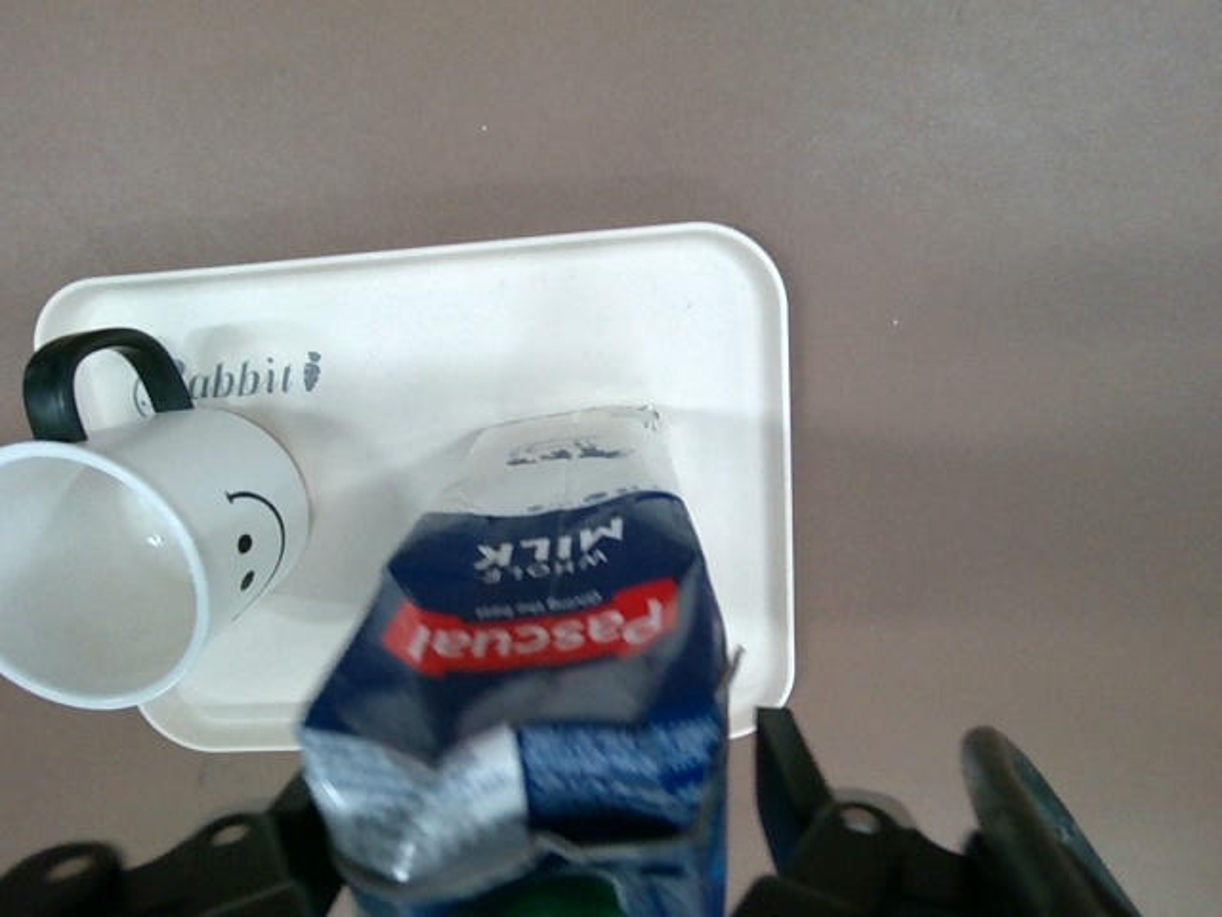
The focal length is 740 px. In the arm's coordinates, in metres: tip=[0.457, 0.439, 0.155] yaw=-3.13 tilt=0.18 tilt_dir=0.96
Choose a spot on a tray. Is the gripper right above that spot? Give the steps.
Tray: pixel (375, 362)
Going straight down, the gripper lands at: (623, 509)
Error right in the image ≈ -0.098 m
Error up in the image ≈ 0.064 m
Image right, in the arm's axes = (cos(yaw), sin(yaw)) = (cos(-3.13), sin(-3.13)) = (-1.000, -0.012)
Image up, in the arm's axes = (-sin(yaw), cos(yaw)) = (0.012, -1.000)
Move = error right * image right + error up * image up = -0.098 * (-1.000, -0.012) + 0.064 * (0.012, -1.000) = (0.099, -0.063) m
Target = tip + move = (0.457, 0.439) + (0.099, -0.063) = (0.556, 0.376) m
Length of the move = sqrt(0.099^2 + (-0.063)^2) = 0.117 m
Lined up (within 0.02 m)? 0.117 >= 0.02, so no
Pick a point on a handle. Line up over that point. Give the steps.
Handle: pixel (48, 386)
Going straight down, the gripper lands at: (623, 509)
Error right in the image ≈ -0.182 m
Error up in the image ≈ 0.065 m
Image right, in the arm's axes = (cos(yaw), sin(yaw)) = (cos(-3.13), sin(-3.13)) = (-1.000, -0.012)
Image up, in the arm's axes = (-sin(yaw), cos(yaw)) = (0.012, -1.000)
Move = error right * image right + error up * image up = -0.182 * (-1.000, -0.012) + 0.065 * (0.012, -1.000) = (0.183, -0.063) m
Target = tip + move = (0.457, 0.439) + (0.183, -0.063) = (0.640, 0.376) m
Length of the move = sqrt(0.183^2 + (-0.063)^2) = 0.194 m
Lined up to begin with (within 0.02 m)? 0.194 >= 0.02, so no
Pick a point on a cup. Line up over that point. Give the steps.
Cup: pixel (146, 530)
Going straight down, the gripper lands at: (623, 509)
Error right in the image ≈ -0.183 m
Error up in the image ≈ 0.004 m
Image right, in the arm's axes = (cos(yaw), sin(yaw)) = (cos(-3.13), sin(-3.13)) = (-1.000, -0.012)
Image up, in the arm's axes = (-sin(yaw), cos(yaw)) = (0.012, -1.000)
Move = error right * image right + error up * image up = -0.183 * (-1.000, -0.012) + 0.004 * (0.012, -1.000) = (0.183, -0.002) m
Target = tip + move = (0.457, 0.439) + (0.183, -0.002) = (0.640, 0.437) m
Length of the move = sqrt(0.183^2 + (-0.002)^2) = 0.183 m
Lined up to begin with (within 0.02 m)? 0.183 >= 0.02, so no
